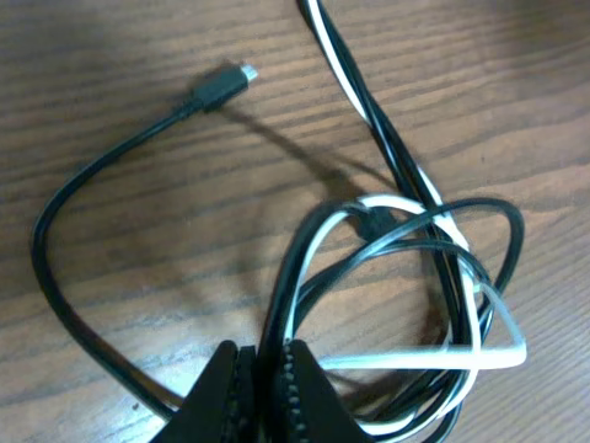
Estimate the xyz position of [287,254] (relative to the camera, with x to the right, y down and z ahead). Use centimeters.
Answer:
(-0.4, 1.3, 16.5)

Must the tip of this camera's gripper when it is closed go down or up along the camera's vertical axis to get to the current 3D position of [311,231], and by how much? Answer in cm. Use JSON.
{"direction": "up", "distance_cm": 2.9}

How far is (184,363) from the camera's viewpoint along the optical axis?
146mm

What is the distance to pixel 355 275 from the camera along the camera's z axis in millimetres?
176

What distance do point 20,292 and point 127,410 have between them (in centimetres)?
5.6

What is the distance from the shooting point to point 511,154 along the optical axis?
217 millimetres

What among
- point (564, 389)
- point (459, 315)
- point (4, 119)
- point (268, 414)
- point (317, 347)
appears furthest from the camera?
point (564, 389)

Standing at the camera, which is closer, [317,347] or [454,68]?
[317,347]

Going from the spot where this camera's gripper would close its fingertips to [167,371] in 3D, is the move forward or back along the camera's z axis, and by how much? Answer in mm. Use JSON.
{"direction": "forward", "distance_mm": 49}

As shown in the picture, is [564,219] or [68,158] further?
[564,219]

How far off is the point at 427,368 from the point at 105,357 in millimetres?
135

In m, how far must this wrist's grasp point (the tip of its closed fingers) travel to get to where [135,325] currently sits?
0.068

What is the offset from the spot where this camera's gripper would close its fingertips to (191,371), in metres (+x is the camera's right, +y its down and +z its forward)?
(-0.031, 0.022, 0.052)

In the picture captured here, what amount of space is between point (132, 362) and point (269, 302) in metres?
0.056

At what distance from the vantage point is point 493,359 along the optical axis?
20.0 centimetres

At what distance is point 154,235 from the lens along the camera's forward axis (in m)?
0.146

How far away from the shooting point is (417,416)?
0.575ft

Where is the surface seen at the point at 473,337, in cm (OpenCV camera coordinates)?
(8.0, 5.2, 18.4)

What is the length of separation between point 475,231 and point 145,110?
0.533 feet

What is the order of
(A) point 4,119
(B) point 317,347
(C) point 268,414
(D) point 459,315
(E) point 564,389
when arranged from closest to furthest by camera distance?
(C) point 268,414, (A) point 4,119, (B) point 317,347, (D) point 459,315, (E) point 564,389

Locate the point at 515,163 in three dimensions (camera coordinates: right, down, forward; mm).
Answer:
(115, -30, 217)

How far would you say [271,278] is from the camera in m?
0.162

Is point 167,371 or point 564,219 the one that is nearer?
point 167,371

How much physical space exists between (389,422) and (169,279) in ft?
0.350

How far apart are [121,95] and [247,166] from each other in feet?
0.181

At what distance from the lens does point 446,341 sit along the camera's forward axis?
19.1 cm

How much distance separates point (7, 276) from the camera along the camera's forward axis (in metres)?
0.127
